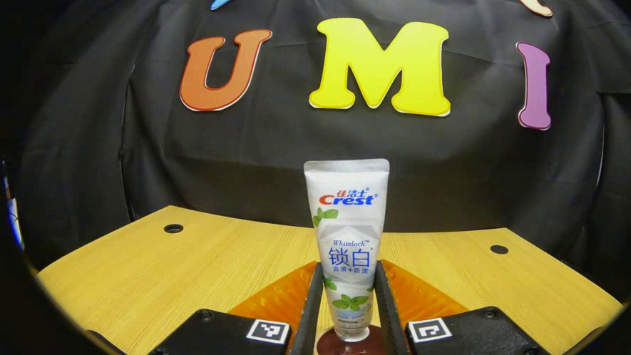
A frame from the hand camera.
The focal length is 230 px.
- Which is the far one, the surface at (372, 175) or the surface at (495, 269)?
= surface at (495, 269)
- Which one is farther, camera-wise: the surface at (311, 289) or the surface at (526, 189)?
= surface at (526, 189)
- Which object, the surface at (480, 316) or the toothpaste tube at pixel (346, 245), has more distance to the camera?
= toothpaste tube at pixel (346, 245)
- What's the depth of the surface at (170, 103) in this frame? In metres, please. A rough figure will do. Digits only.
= 0.56
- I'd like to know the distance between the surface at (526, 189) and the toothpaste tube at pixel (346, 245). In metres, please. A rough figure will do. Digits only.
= 0.74
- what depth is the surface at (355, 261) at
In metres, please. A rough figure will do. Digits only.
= 0.11
